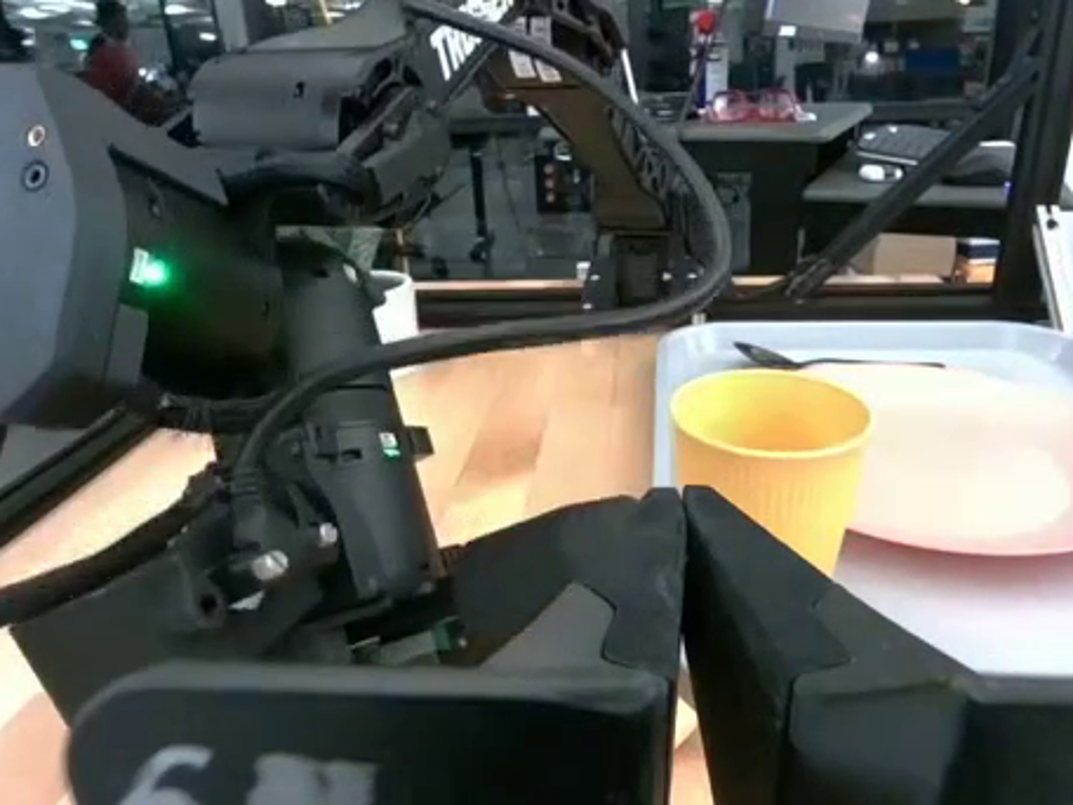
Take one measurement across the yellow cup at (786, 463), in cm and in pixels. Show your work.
Real span ≈ 7.3 cm
Opposite edges: (673, 426), (858, 487)
Span in the image = √((858 − 673)² + (487 − 426)²) = 195 px
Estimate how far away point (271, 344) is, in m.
0.215
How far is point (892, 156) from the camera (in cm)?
117.4
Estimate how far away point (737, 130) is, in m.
1.113
